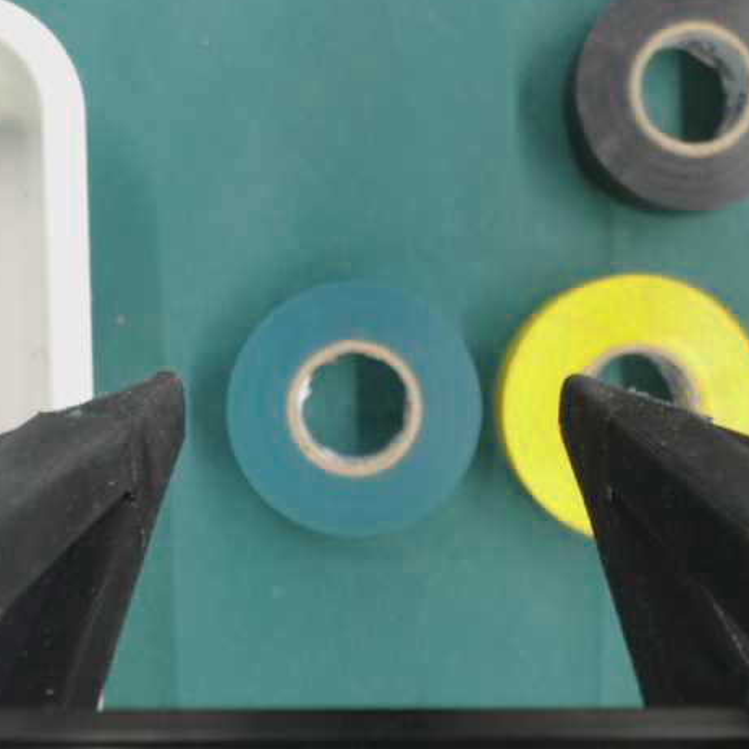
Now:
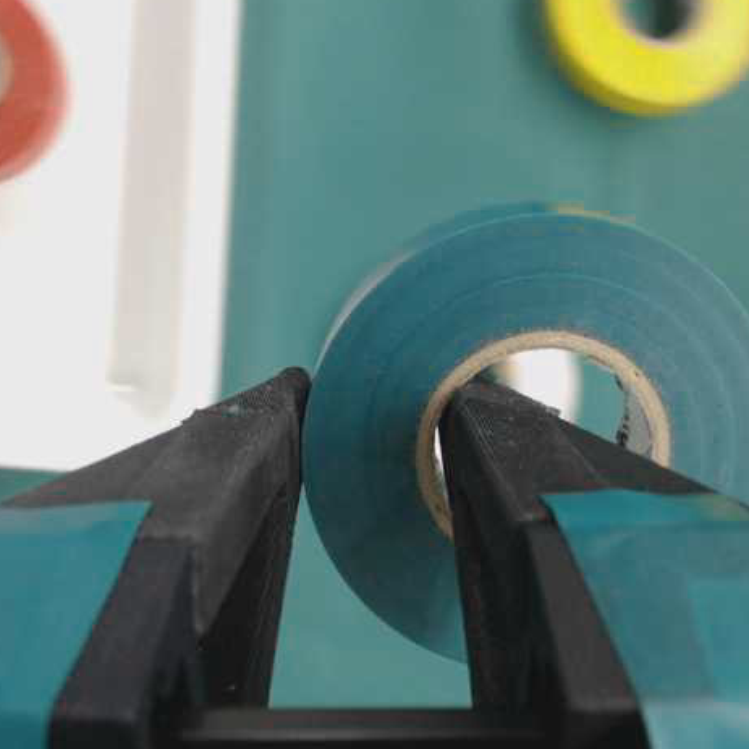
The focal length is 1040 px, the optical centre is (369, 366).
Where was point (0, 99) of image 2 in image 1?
out of view
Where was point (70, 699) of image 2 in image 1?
on the gripper
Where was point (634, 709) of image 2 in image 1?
on the gripper
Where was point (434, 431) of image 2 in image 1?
moved
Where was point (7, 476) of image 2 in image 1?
out of view
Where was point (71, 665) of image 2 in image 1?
on the gripper
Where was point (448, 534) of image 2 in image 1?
moved
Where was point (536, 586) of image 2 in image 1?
on the gripper
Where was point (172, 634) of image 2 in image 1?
on the gripper
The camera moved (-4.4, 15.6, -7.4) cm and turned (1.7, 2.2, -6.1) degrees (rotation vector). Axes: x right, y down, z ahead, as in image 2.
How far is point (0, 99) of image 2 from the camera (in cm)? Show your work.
In image 1: out of view, so can't triangulate
Depth ~ 35.8 cm
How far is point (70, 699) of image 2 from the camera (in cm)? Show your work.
In image 1: it moves with the camera, so can't triangulate
Depth ~ 7.1 cm
